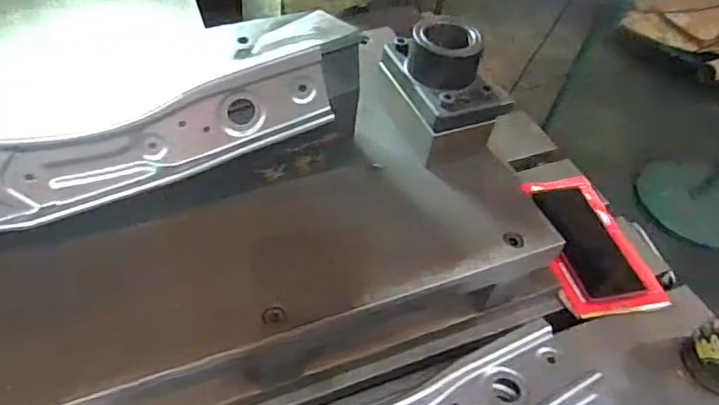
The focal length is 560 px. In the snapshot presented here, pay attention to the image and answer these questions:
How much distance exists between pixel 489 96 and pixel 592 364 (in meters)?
0.308

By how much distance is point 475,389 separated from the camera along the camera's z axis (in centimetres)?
53.9

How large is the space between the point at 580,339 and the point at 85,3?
1.092 metres

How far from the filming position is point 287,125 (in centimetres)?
51.7

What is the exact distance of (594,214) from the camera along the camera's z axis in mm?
764

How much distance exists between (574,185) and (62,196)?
64.9 centimetres

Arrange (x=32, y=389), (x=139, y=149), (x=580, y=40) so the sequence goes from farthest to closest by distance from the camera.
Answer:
(x=580, y=40) > (x=32, y=389) > (x=139, y=149)

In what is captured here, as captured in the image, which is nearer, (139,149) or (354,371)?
(139,149)

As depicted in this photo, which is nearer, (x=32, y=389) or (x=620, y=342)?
(x=32, y=389)

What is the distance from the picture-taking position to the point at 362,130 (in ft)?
2.211

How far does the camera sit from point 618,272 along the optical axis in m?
0.733

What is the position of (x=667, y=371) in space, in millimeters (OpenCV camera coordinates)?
(330, 181, 655)

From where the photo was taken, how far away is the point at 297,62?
1.570 ft

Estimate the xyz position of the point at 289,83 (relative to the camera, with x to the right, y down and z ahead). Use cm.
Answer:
(-6.4, -10.9, 50.3)

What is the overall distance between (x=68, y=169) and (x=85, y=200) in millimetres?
34

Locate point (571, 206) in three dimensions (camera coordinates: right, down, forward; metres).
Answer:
(0.278, 0.004, 0.780)

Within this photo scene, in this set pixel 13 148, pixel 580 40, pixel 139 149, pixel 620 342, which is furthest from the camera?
pixel 580 40

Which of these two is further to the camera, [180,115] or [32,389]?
[32,389]

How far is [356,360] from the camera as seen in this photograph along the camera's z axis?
0.611m

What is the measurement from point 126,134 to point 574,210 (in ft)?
1.897

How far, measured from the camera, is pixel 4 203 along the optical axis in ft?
1.472

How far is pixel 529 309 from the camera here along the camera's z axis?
26.55 inches

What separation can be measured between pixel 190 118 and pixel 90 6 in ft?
2.718
